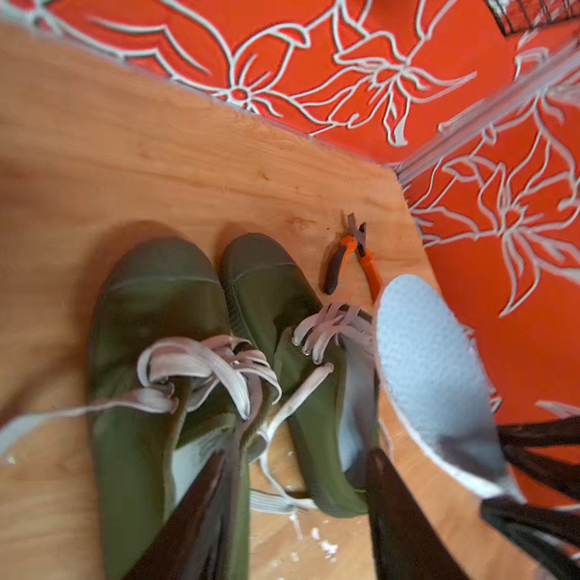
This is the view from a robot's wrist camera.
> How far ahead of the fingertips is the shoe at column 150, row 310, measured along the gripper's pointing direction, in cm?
about 13.5 cm
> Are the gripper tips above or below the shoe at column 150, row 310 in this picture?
below
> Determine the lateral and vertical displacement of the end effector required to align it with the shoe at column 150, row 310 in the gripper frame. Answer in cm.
left by 10.4 cm, then down by 3.4 cm
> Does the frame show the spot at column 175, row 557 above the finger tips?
no
